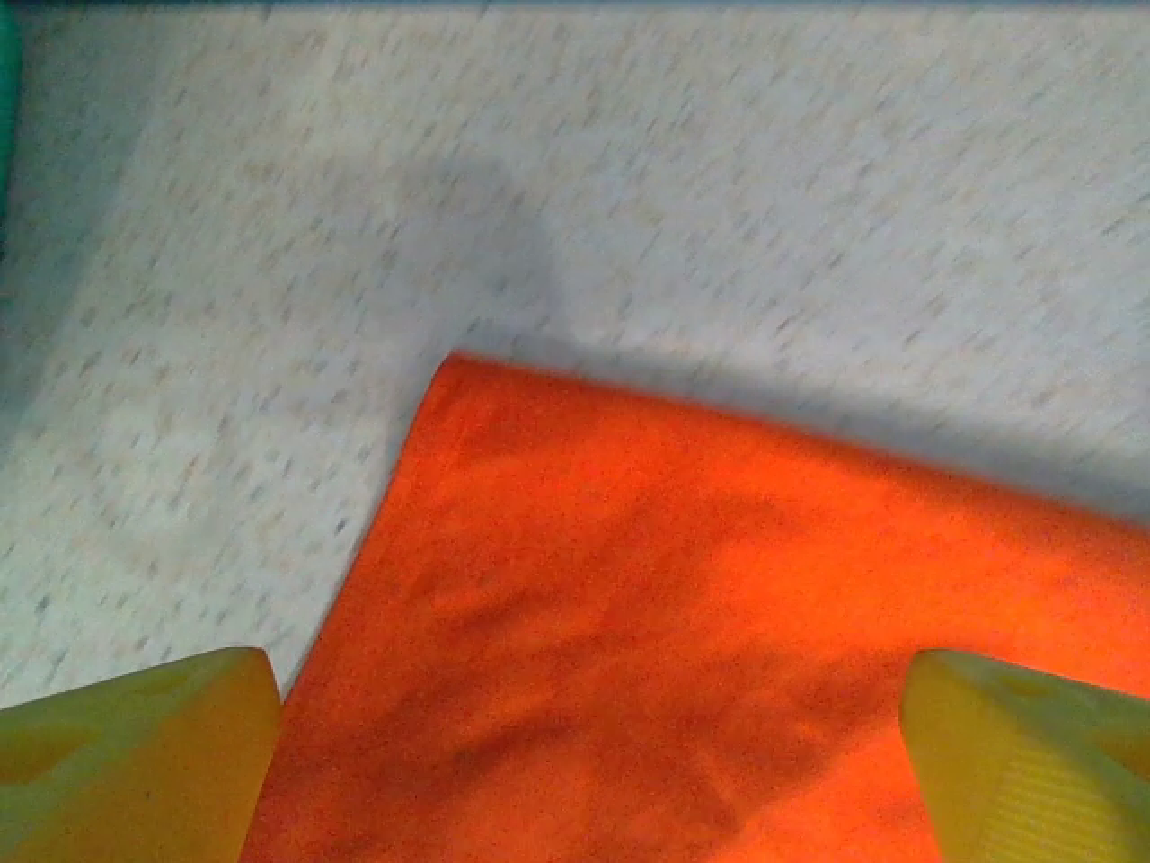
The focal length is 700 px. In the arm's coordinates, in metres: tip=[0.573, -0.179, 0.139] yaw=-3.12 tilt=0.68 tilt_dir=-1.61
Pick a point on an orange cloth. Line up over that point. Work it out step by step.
Orange cloth: pixel (624, 628)
Spot straight below the gripper: (566, 628)
Error right in the picture ≈ 0.017 m
Error up in the picture ≈ 0.001 m
Picture right, in the arm's axes = (cos(yaw), sin(yaw)) = (cos(-3.12), sin(-3.12)) = (-1.000, -0.022)
Picture up, in the arm's axes = (-sin(yaw), cos(yaw)) = (0.022, -1.000)
Move = error right * picture right + error up * picture up = 0.017 * (-1.000, -0.022) + 0.001 * (0.022, -1.000) = (-0.017, -0.001) m
New position = tip + move = (0.573, -0.179) + (-0.017, -0.001) = (0.556, -0.180) m
Length of the move = sqrt((-0.017)^2 + (-0.001)^2) = 0.017 m
Already lined up (within 0.02 m)? 0.017 < 0.02, so yes
